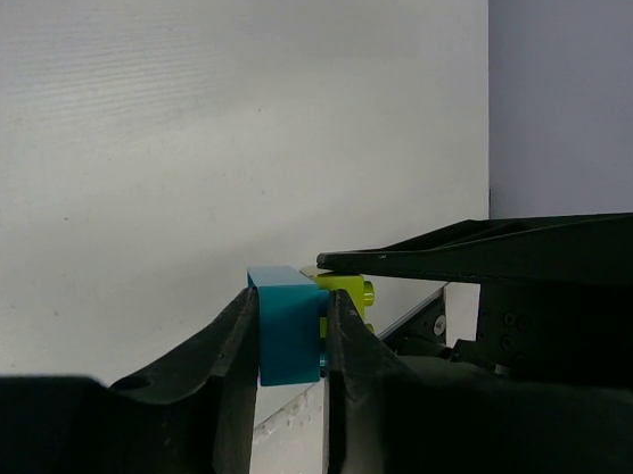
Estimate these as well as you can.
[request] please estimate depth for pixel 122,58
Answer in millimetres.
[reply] I'd estimate 285 millimetres.
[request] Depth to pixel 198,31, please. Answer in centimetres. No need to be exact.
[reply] 32 centimetres or so.
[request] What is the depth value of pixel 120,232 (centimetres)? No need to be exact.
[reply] It's 30 centimetres away.
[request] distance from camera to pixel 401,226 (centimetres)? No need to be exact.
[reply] 53 centimetres or so.
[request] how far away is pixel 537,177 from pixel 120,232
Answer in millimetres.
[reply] That's roughly 593 millimetres.
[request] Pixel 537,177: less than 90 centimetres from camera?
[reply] yes
